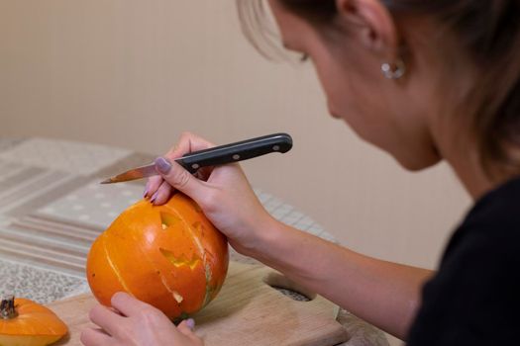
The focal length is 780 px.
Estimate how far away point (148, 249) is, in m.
1.024
